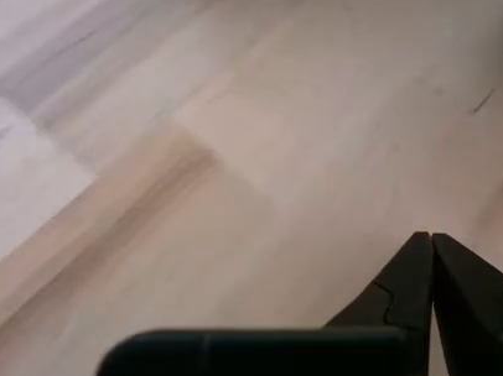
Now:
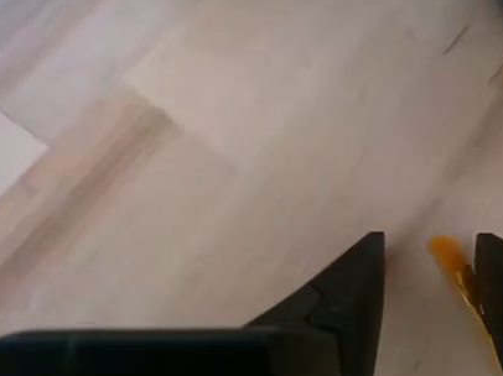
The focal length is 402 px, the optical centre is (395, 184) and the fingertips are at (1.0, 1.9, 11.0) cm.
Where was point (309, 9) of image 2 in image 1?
[348, 63]
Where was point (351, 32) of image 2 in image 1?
[385, 87]
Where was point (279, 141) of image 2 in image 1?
[316, 184]
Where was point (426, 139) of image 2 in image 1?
[455, 190]
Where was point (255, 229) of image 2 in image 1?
[291, 266]
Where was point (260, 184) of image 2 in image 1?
[297, 224]
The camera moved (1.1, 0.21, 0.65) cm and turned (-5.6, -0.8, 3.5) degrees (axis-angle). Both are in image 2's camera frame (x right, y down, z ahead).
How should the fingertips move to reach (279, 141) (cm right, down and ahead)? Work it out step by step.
Same point in image 1: (316, 184)
Lens distortion: small
With the camera's turn undone = (316, 184) rotated by (5.6, 0.8, -3.5) degrees = (320, 149)
Shift in x = 320 − 279 = 41 px
Pixels from centre = 320 − 395 = -75 px
Depth = (focal length × move right − pixels from centre × move ahead) ÷ shift = (402 × 1.1 − (-75) × 0.65) ÷ 41 = (442.2 − (-48.75)) ÷ 41 = 490.95 ÷ 41 = 12.0 cm
Right of the camera = (x − centre x) × depth ÷ focal length = (279 − 395) × 12.0 ÷ 402 = -3.5 cm
Down from the camera = (y − centre y) × depth ÷ focal length = (141 − 184) × 12.0 ÷ 402 = -1.3 cm
Offset = (right, down, depth) − fingertips = (-3.5, -1.3, 12.0) − (1.0, 1.9, 11.0) = (-4.5, -3.2, 1.0) cm
Would the fingertips close on that exact spot? no
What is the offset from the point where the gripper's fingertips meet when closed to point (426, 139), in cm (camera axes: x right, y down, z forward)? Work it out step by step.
Same point in image 1: (455, 190)
Lens distortion: small
With the camera's turn undone = (455, 190) rotated by (5.6, 0.8, -3.5) degrees = (460, 147)
Shift in x = 460 − 426 = 34 px
Pixels from centre = 460 − 395 = 65 px
Depth = (focal length × move right − pixels from centre × move ahead) ÷ shift = (402 × 1.1 − 65 × 0.65) ÷ 34 = (442.2 − 42.25) ÷ 34 = 399.95 ÷ 34 = 11.8 cm
Right of the camera = (x − centre x) × depth ÷ focal length = (426 − 395) × 11.8 ÷ 402 = 0.9 cm
Down from the camera = (y − centre y) × depth ÷ focal length = (139 − 184) × 11.8 ÷ 402 = -1.3 cm
Offset = (right, down, depth) − fingertips = (0.9, -1.3, 11.8) − (1.0, 1.9, 11.0) = (-0.1, -3.2, 0.8) cm
Would the fingertips close on that exact spot? no
